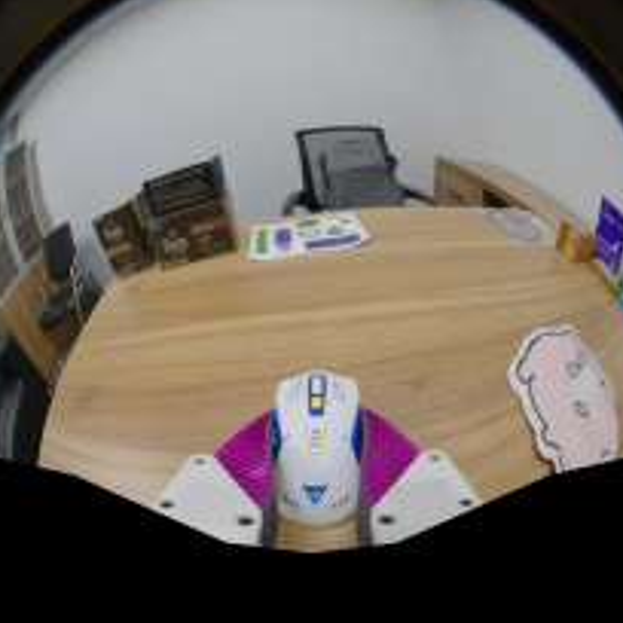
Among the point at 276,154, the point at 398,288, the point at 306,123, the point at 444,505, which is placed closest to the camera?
the point at 444,505

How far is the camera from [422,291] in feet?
1.06

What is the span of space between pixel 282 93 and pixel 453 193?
1.08m

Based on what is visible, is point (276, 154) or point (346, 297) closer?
point (346, 297)

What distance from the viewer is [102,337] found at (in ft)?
1.06

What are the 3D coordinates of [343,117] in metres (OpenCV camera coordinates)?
(0.187, -1.133, 1.249)

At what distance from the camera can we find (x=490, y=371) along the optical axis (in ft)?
0.73

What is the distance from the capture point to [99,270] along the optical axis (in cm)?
164.1

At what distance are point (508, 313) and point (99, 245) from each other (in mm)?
2326

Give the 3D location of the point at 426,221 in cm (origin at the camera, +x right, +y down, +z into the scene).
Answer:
(23.1, -18.2, 48.3)

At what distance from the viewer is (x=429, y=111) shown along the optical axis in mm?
1198

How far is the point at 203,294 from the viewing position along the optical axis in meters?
0.37

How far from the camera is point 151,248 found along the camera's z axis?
0.45 meters

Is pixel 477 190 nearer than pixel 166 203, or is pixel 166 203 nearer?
pixel 166 203

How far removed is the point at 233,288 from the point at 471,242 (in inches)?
16.34

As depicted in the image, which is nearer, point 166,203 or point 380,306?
point 380,306

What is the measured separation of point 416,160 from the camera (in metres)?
1.43

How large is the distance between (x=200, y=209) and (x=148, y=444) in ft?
1.15

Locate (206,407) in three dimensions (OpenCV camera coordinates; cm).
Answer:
(-10.1, 9.3, 23.2)

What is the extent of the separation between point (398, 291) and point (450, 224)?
268 mm

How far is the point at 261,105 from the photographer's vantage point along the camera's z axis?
1159mm

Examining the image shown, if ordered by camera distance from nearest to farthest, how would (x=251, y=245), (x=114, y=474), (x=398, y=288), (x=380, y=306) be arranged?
(x=114, y=474) → (x=380, y=306) → (x=398, y=288) → (x=251, y=245)

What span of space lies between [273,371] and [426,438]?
0.514 ft
